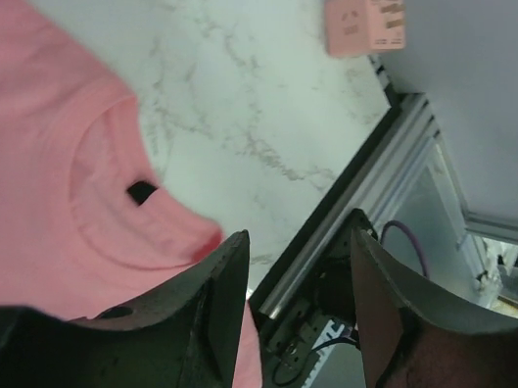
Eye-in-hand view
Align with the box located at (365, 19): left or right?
right
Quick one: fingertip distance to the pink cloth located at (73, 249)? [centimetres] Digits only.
20.7
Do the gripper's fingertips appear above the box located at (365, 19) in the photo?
no
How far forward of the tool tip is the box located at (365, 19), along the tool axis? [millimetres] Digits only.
284
